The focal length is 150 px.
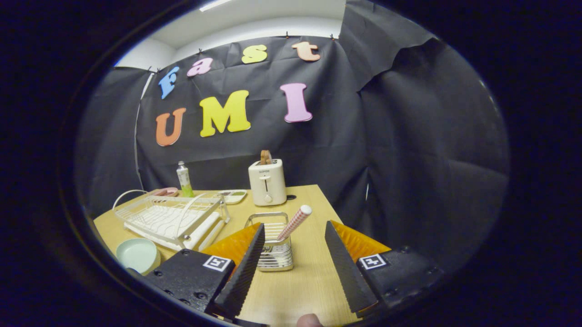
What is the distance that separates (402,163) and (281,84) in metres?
0.892

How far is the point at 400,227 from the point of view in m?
0.527

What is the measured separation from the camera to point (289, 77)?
0.818 meters

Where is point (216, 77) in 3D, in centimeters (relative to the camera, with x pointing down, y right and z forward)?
(-76.1, -58.6, 75.8)

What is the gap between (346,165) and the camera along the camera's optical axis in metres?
0.899

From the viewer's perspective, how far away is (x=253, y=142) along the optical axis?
0.850m

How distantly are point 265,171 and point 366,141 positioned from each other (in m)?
0.703

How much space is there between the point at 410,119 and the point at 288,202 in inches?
25.85

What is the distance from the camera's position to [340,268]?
0.077 m

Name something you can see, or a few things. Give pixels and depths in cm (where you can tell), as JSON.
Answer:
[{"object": "metal basket", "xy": [273, 247]}, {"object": "empty dish rack", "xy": [175, 218]}, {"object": "toaster", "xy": [267, 181], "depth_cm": 50.2}, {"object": "spoon", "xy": [296, 221]}, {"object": "pale plate", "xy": [137, 255]}, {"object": "table", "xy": [296, 281]}]

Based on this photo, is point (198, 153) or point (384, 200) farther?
point (198, 153)

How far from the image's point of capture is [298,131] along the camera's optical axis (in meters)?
0.870

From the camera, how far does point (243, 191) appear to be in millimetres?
706

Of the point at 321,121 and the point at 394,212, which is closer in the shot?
the point at 394,212

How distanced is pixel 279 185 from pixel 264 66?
956mm

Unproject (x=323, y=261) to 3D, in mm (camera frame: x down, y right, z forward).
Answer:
(211, 55, 223)

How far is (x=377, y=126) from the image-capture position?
0.704 m

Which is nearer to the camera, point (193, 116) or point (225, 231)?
point (225, 231)
